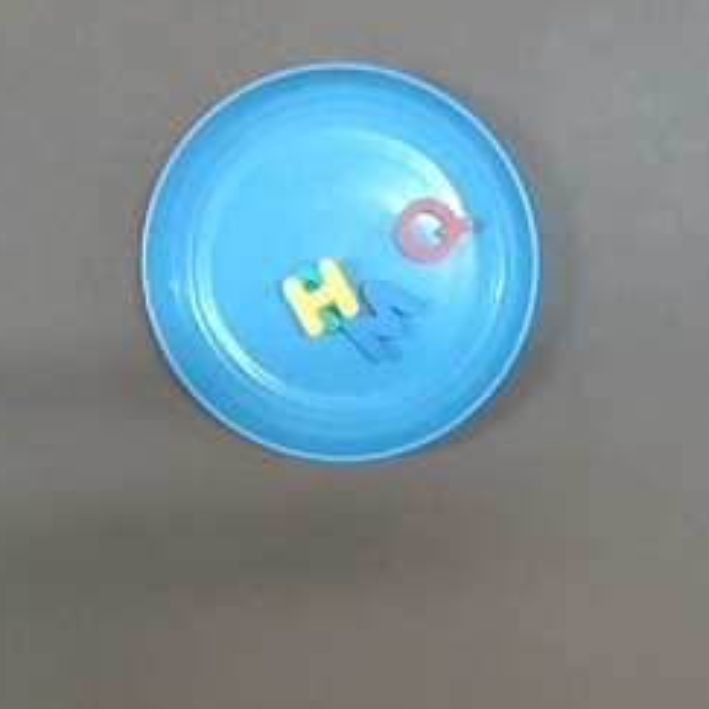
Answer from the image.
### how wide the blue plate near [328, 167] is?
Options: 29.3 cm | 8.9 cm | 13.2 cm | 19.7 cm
19.7 cm

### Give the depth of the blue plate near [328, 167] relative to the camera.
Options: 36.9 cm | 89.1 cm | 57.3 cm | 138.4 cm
57.3 cm

